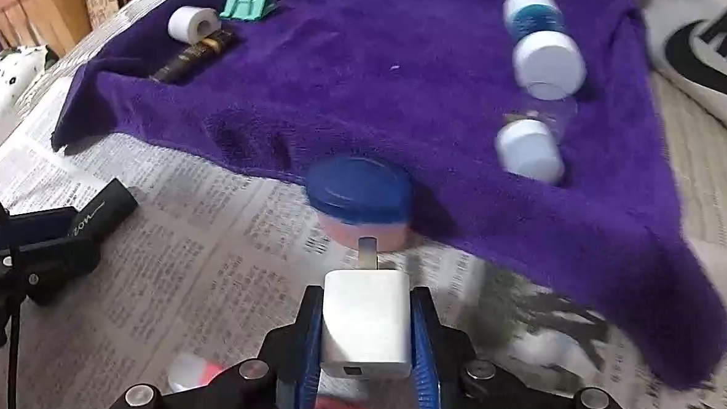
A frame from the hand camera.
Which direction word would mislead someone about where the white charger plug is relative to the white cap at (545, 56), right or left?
right
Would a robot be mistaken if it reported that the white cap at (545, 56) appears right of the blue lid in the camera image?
no
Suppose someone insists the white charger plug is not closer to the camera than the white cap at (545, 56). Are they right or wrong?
wrong
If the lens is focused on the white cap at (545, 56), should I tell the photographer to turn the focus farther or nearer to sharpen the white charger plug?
nearer
